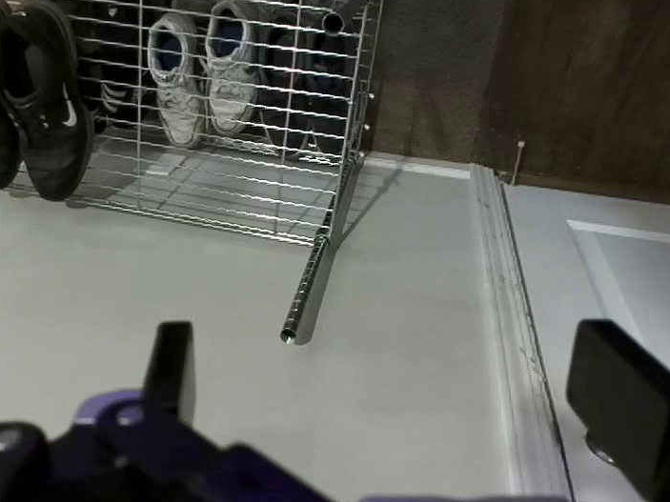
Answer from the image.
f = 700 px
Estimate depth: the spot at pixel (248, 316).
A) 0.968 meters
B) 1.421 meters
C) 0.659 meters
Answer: A
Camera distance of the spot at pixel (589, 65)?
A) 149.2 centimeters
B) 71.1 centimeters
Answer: A
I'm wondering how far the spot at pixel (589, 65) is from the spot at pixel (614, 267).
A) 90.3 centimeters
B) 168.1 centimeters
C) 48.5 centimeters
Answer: C
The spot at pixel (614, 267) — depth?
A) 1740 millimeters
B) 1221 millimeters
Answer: B
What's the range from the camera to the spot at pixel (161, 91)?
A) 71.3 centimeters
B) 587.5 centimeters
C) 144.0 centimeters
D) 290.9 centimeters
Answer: C
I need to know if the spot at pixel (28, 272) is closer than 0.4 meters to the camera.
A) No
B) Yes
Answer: A
